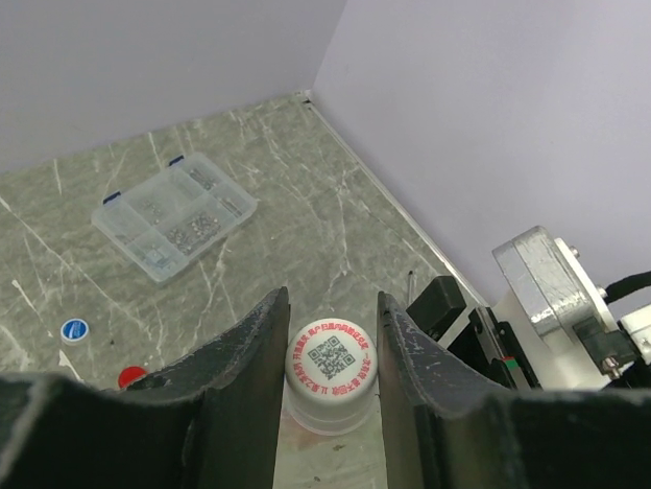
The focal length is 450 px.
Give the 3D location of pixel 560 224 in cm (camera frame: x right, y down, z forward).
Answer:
(39.3, -3.4, 72.6)

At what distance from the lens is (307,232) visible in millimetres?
789

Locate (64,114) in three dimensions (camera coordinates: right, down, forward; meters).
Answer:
(-0.363, -0.181, 0.649)

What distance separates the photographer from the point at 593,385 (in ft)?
0.575

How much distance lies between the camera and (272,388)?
0.115m

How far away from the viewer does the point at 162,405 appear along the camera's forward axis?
5.3 cm

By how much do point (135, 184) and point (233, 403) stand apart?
712mm

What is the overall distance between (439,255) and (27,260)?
0.667m

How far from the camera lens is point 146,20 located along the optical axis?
24.16 inches

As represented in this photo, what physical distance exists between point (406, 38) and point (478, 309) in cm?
68.9

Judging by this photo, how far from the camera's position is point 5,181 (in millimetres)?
653

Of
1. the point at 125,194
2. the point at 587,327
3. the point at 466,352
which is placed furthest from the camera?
the point at 125,194

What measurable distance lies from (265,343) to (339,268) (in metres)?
0.669

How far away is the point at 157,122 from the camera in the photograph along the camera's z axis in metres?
0.780

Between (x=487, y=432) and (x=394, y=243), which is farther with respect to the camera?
(x=394, y=243)

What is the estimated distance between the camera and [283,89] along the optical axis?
0.939m

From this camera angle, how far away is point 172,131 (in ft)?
2.629

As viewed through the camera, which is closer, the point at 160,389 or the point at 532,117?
the point at 160,389

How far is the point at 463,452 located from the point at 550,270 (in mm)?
142

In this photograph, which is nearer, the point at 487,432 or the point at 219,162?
the point at 487,432

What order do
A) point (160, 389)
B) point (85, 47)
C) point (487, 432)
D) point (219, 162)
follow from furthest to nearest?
1. point (219, 162)
2. point (85, 47)
3. point (160, 389)
4. point (487, 432)

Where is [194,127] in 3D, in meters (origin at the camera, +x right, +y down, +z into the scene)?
(-0.233, -0.208, 0.823)

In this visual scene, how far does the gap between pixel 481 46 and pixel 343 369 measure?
0.706 m
